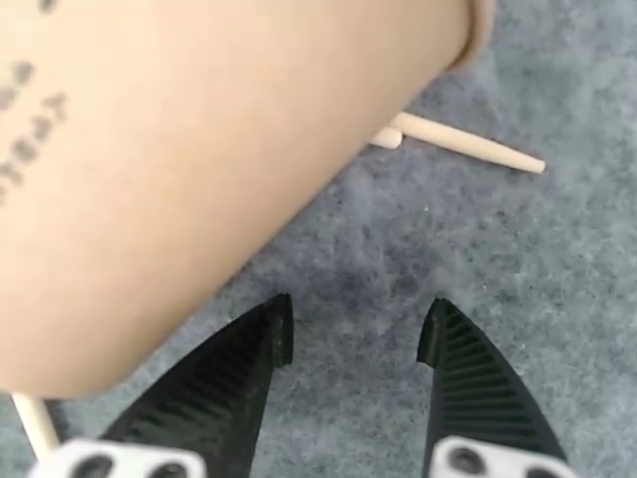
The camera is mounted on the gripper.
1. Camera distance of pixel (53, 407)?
Roughly 12.5 centimeters from the viewpoint.
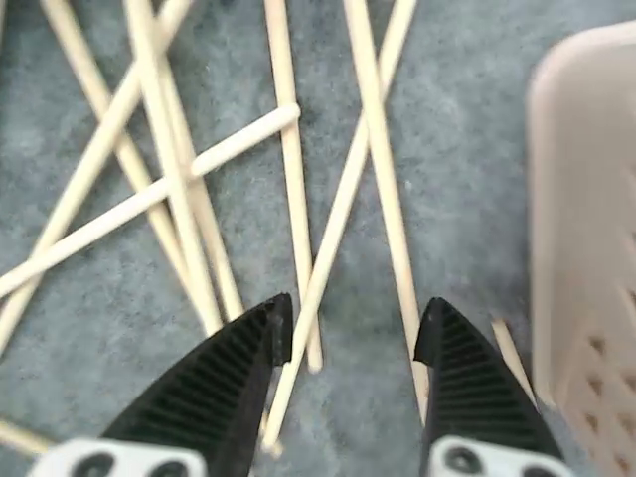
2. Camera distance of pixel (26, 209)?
Roughly 15.2 centimeters from the viewpoint.
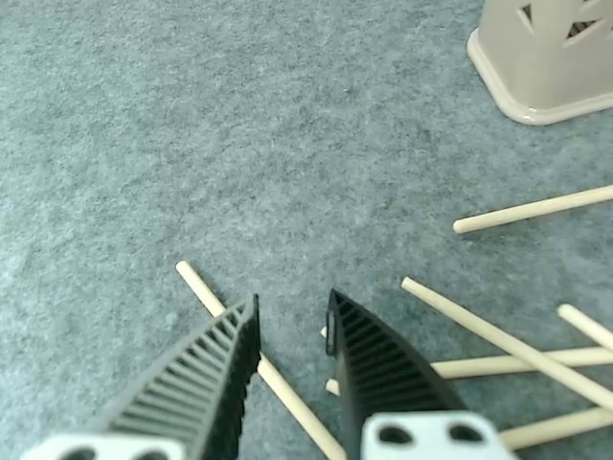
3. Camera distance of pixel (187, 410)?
Roughly 8.3 centimeters from the viewpoint.
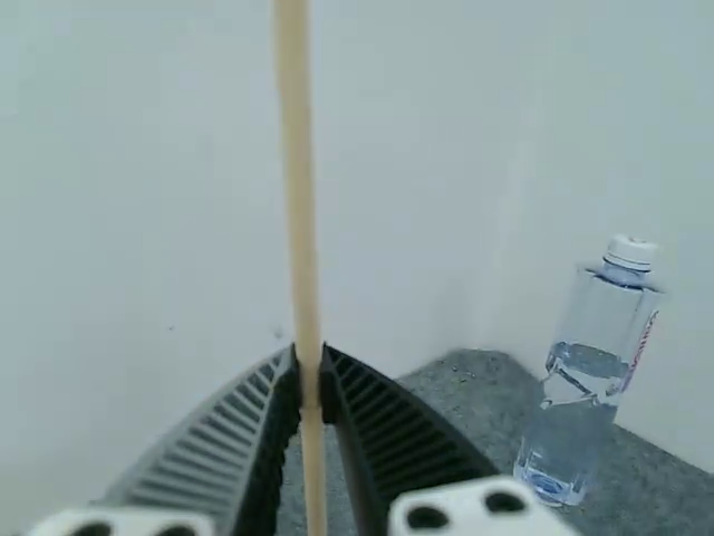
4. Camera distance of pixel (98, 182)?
Roughly 32.5 centimeters from the viewpoint.
